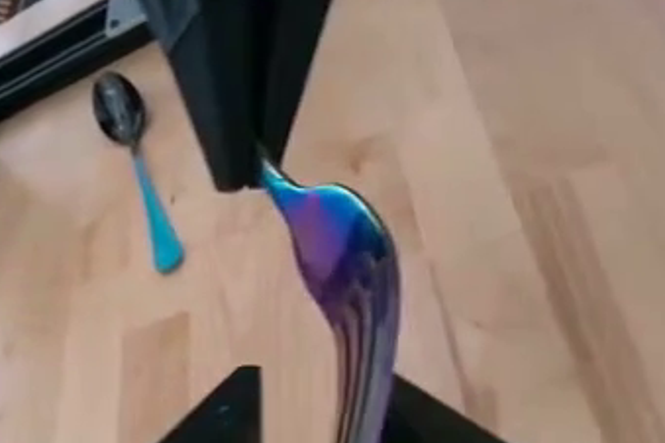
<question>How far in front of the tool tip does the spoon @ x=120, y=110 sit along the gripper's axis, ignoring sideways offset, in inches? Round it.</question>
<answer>16 in.</answer>
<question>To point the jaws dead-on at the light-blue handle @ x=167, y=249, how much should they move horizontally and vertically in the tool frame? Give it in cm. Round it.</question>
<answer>Left by 7 cm; down by 6 cm.</answer>
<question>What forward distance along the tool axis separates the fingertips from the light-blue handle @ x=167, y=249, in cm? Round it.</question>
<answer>30 cm.</answer>
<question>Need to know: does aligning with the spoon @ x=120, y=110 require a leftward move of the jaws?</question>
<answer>Yep.</answer>
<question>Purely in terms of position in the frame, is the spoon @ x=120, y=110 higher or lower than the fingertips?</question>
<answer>Higher.</answer>
